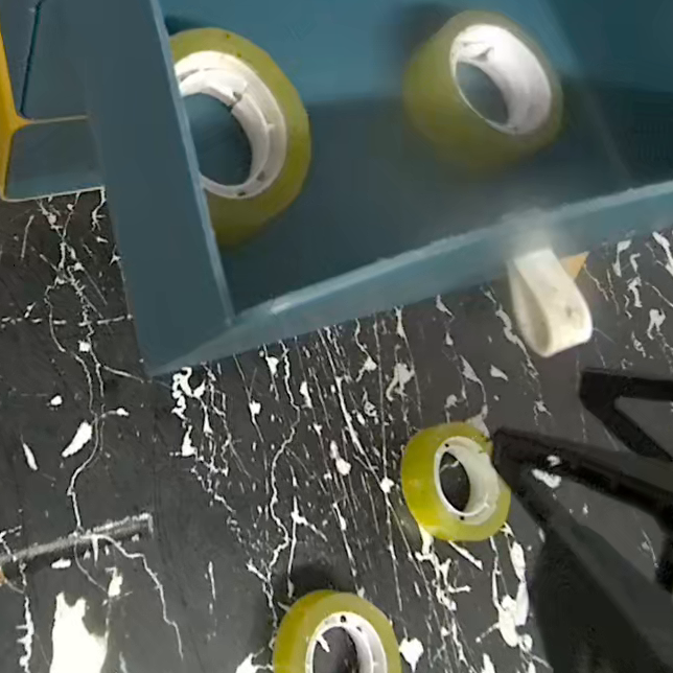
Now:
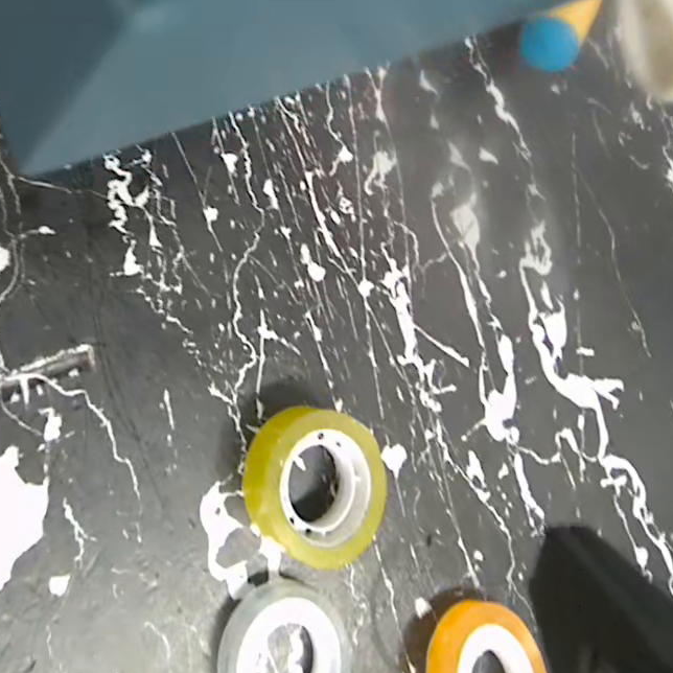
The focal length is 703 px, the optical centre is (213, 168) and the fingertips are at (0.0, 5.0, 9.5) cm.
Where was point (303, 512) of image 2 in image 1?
out of view
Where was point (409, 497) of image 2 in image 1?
out of view
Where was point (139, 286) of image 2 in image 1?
[193, 466]
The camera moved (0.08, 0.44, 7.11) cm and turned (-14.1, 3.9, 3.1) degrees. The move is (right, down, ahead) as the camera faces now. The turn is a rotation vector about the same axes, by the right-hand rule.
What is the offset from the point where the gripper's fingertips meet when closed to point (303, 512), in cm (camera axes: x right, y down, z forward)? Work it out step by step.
Match in image 1: out of view, so can't triangulate
Depth ≈ 25.6 cm
Right of the camera ≈ 3.3 cm
Down from the camera ≈ 11.8 cm
Offset = (right, down, depth) − fingertips = (3.3, 11.8, 25.6) − (0.0, 5.0, 9.5) = (3.3, 6.8, 16.1) cm
Would closing now pinch that exact spot? no
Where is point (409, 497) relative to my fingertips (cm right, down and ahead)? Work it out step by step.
Match in image 1: out of view, so can't triangulate
Depth ≈ 27.3 cm
Right of the camera ≈ 7.6 cm
Down from the camera ≈ 12.0 cm
Offset = (right, down, depth) − fingertips = (7.6, 12.0, 27.3) − (0.0, 5.0, 9.5) = (7.6, 7.0, 17.8) cm
Would closing now pinch that exact spot? no
